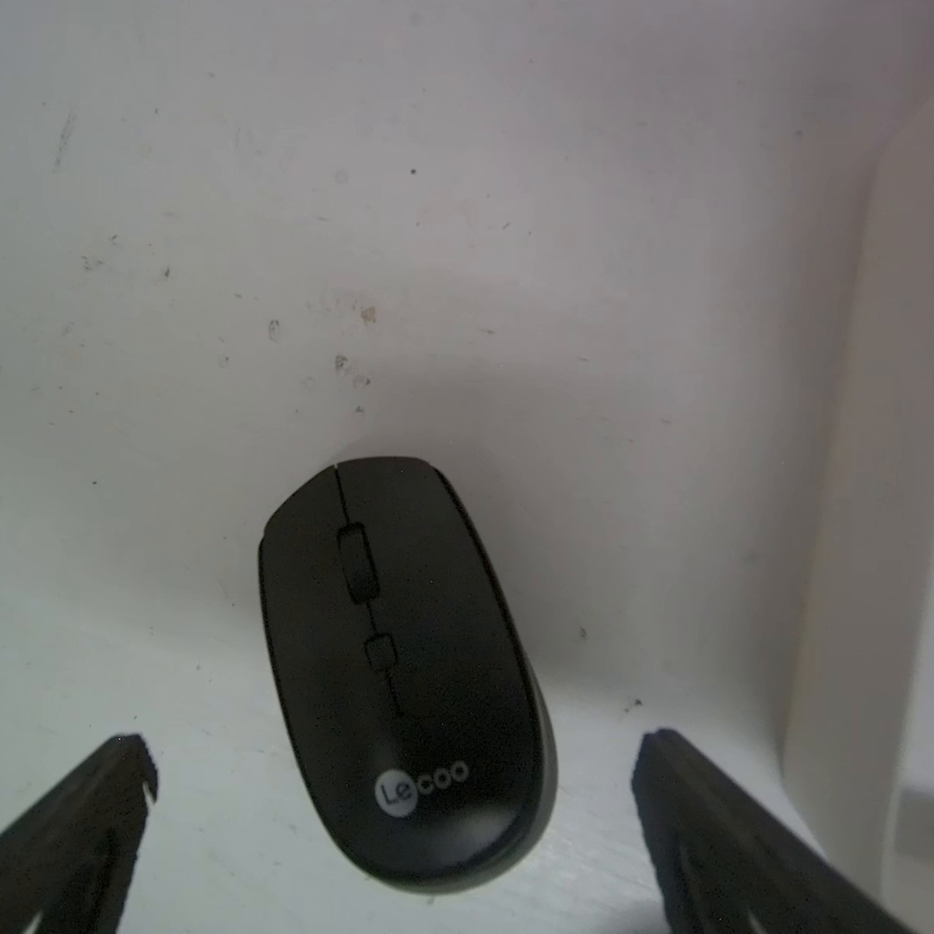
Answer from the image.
- axial distance tip to the mouse near 405,679: 0.022 m
- lateral correction for the mouse near 405,679: Right by 0.002 m
